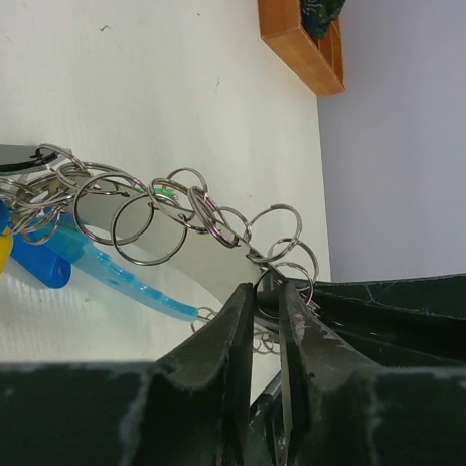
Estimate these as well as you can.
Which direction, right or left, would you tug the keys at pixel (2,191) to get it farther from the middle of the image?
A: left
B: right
A
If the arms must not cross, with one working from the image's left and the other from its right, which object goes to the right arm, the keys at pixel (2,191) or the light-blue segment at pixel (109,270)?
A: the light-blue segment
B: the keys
A
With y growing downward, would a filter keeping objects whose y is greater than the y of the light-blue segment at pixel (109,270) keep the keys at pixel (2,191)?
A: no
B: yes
A
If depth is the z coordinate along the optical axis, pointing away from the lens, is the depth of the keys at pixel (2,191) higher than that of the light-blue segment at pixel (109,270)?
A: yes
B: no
B
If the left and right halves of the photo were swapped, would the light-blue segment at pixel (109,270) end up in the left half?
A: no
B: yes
A
